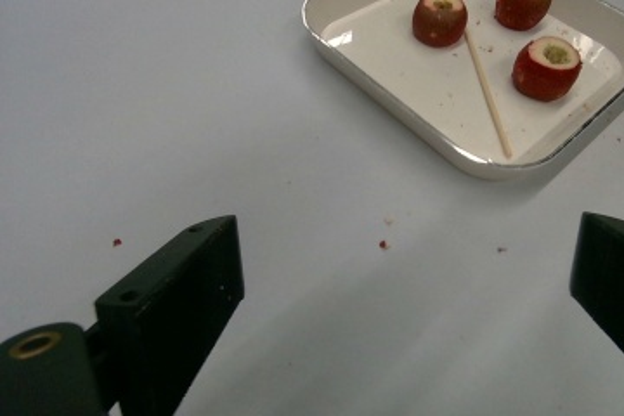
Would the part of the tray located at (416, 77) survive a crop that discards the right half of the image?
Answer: no
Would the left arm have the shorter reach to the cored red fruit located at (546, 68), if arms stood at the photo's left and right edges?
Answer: no
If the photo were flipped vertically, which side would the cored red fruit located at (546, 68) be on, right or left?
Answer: right
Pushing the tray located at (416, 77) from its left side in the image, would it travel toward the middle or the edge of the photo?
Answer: the edge
